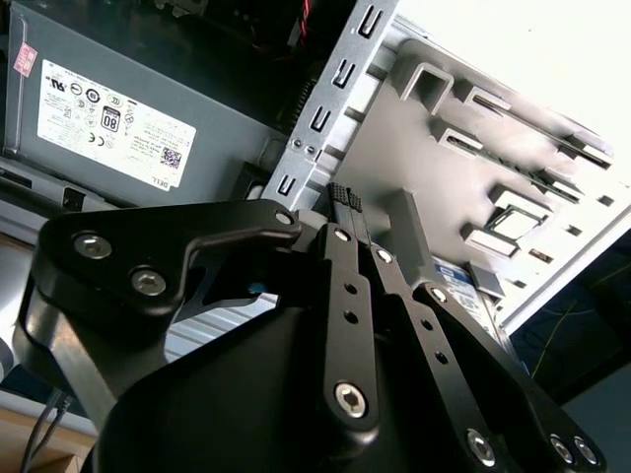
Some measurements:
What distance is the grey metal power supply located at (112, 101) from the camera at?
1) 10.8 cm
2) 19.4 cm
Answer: 2
